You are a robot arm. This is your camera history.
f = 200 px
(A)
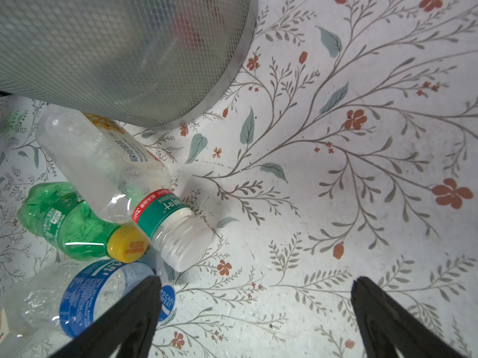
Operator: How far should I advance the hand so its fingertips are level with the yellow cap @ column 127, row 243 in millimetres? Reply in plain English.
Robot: For the fingertips to be even with the yellow cap @ column 127, row 243, the arm must advance 76 mm.
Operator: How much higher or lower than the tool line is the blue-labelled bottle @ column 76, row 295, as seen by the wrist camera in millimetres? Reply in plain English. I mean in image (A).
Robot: The gripper's vertical error to the blue-labelled bottle @ column 76, row 295, expressed in its own frame, is 74 mm down.
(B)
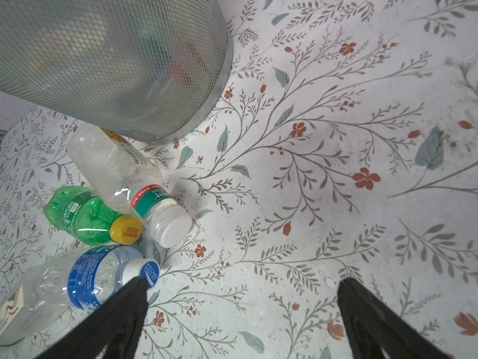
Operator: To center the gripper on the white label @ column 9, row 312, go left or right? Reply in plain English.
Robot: In the photo, the white label @ column 9, row 312 is found to the left of the gripper.
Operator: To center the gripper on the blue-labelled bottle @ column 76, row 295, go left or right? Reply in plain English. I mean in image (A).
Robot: The blue-labelled bottle @ column 76, row 295 is positioned to the gripper's left.
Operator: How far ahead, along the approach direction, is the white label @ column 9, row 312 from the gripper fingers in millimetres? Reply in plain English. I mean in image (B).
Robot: Depth-wise, along the approach, the white label @ column 9, row 312 lies in front of the fingers by 96 mm.
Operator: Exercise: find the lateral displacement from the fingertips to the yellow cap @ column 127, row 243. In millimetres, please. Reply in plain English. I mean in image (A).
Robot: The off-center distance of the yellow cap @ column 127, row 243 from the gripper centerline is 117 mm left.
